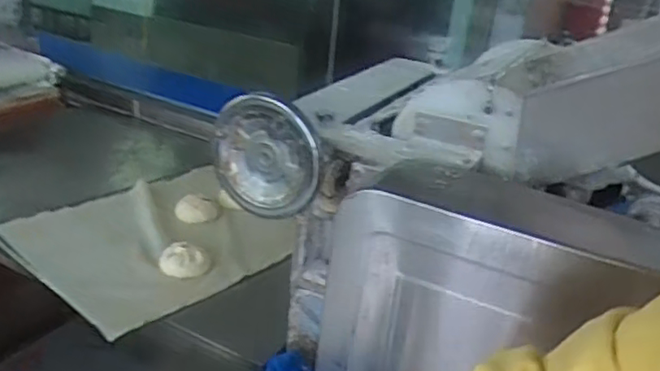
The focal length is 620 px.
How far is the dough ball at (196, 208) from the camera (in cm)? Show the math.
Edges: (174, 208), (219, 209)
Actual span: about 8.5 cm
Span in the image = sqrt((219 - 174)^2 + (209 - 208)^2) = 45 px
Depth = focal length * actual span / span in the image = 620 * 8.5 / 45 = 117.1 cm
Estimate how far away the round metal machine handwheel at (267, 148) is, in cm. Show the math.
Edges: (267, 94), (267, 218)
Actual span: about 14.5 cm
Span in the image = 218 - 94 = 124 px
Depth = focal length * actual span / span in the image = 620 * 14.5 / 124 = 72.5 cm
